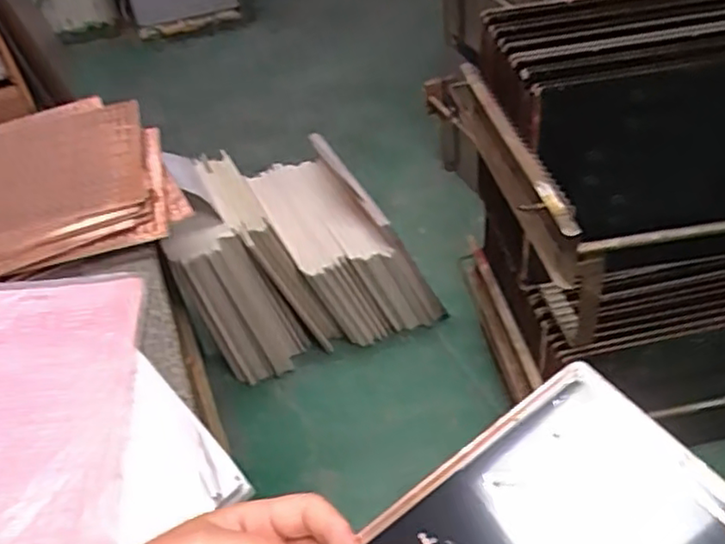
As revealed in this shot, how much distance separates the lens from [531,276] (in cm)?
91.1

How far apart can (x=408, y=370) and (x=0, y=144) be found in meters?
0.753

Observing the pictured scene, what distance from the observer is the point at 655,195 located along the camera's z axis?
34.45 inches

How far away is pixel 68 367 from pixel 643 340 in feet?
2.239

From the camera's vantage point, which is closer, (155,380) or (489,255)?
(155,380)

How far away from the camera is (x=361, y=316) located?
1.235 metres

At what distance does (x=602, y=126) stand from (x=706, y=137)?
142 millimetres

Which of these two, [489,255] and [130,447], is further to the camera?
[489,255]

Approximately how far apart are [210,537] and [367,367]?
0.928m

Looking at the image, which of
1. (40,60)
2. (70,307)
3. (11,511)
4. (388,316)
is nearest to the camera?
(11,511)

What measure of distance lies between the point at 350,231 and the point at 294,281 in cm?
12.9

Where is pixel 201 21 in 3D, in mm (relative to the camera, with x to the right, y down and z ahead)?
(-563, -877, 2358)

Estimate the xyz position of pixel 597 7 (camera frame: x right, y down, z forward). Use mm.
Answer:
(302, -340, 863)

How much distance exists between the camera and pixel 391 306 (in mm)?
1238

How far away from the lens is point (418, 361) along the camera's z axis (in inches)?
49.34

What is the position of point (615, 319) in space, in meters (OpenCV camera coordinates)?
(0.329, 0.062, 0.876)

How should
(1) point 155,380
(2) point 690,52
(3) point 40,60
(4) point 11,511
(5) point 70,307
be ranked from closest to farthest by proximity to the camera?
(4) point 11,511 → (1) point 155,380 → (5) point 70,307 → (2) point 690,52 → (3) point 40,60

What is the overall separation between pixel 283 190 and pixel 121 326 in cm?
65.0

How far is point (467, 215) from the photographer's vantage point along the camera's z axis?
1520mm

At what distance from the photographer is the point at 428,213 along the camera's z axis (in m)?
1.572

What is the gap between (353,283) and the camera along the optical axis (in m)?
1.164

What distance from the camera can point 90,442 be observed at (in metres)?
0.558

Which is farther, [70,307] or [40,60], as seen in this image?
[40,60]
